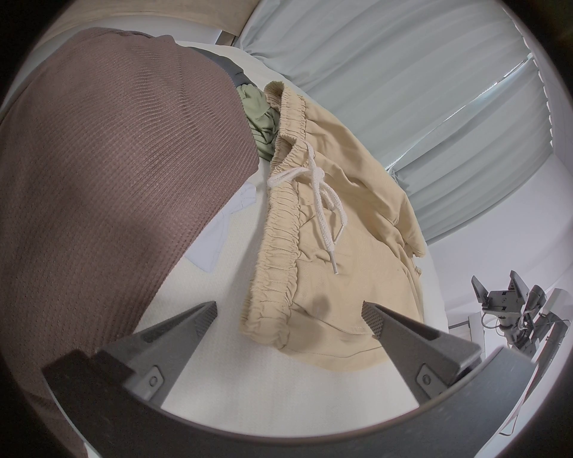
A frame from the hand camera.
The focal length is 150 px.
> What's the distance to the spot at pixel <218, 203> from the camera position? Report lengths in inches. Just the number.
3.7
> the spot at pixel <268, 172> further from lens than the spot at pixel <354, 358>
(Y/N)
Y
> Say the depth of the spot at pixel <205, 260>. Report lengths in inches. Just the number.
3.4
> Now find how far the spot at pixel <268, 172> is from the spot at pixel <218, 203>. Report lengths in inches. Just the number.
3.4
